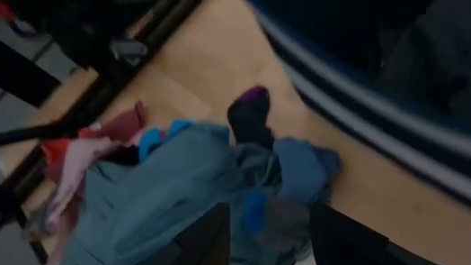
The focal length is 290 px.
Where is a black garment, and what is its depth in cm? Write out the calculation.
Pixel: (248, 112)
Edges: (229, 121), (266, 117)
Apparent span = sqrt((266 - 229)**2 + (121 - 117)**2) = 37 px
Real span ~ 6.6 cm
Depth = focal length * real span / apparent span = 290 * 6.6 / 37 = 51.7 cm
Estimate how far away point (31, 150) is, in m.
0.65
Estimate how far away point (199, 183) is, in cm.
34.1
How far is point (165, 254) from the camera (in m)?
0.07
